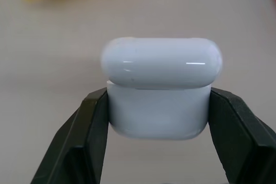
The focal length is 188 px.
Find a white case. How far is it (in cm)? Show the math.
Position in the image: (160, 93)
Edges: (106, 88), (210, 88)
Size in pixels = 210 - 106 = 104 px
Actual size ≈ 4.8 cm
Distance = focal length * actual size / size in pixels = 188 * 4.8 / 104 = 8.7 cm
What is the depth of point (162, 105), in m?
0.086
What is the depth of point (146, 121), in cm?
8.9
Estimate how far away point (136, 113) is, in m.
0.089
